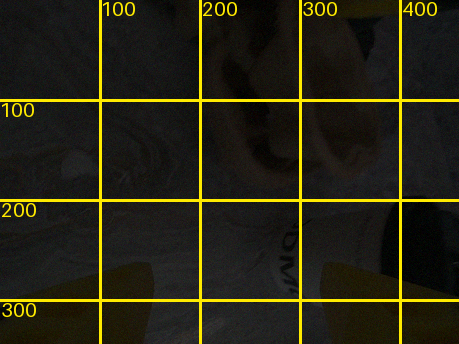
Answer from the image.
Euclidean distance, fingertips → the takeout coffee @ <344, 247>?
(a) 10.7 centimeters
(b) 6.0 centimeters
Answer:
(a)
